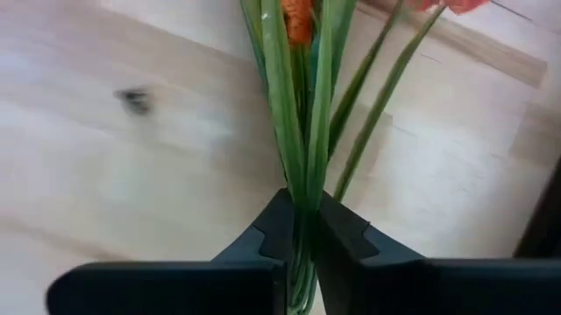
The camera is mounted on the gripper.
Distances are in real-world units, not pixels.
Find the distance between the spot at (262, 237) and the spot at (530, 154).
around 13.1 centimeters
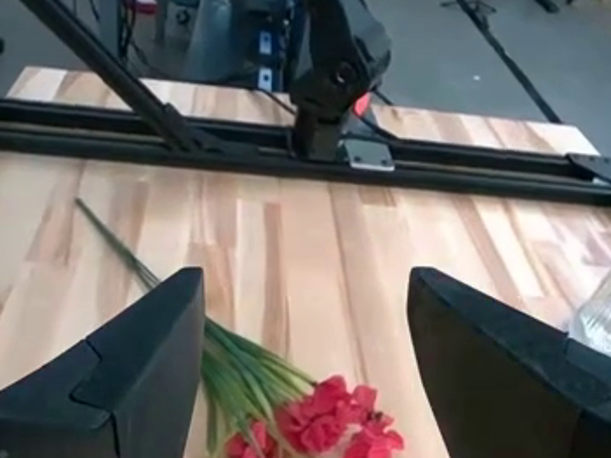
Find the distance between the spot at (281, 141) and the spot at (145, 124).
around 15.0 centimeters
